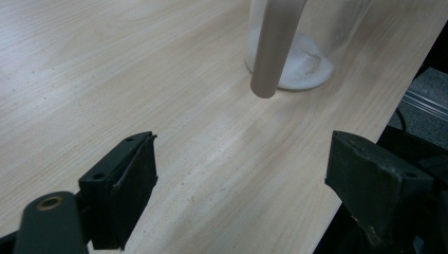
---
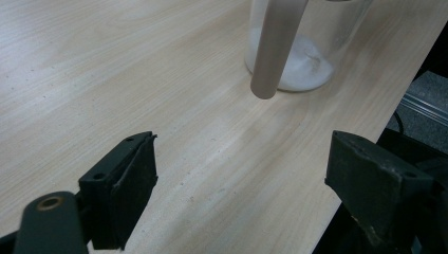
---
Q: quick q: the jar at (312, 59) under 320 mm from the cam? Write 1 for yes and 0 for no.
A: 1
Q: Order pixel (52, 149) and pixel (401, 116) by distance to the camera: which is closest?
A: I'd say pixel (52, 149).
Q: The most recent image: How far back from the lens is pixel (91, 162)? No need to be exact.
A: It's 145 mm away.
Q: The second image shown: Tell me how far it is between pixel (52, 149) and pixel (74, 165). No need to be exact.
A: I'd say 21 mm.
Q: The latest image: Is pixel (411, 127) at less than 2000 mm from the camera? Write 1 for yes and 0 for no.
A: 1
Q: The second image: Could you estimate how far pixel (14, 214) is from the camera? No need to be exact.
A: The camera is 120 mm from pixel (14, 214).
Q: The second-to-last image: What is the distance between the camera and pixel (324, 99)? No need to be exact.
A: Depth: 184 mm.
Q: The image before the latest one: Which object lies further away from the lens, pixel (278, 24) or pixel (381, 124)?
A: Pixel (381, 124) is more distant.
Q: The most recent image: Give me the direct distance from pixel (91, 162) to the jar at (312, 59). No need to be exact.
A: I get 166 mm.
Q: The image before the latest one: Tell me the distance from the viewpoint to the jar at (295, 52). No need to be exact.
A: 158 mm.
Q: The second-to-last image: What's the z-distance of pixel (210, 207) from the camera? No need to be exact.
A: Roughly 132 mm from the viewpoint.
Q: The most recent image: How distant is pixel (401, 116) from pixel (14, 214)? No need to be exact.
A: Roughly 1149 mm in a straight line.
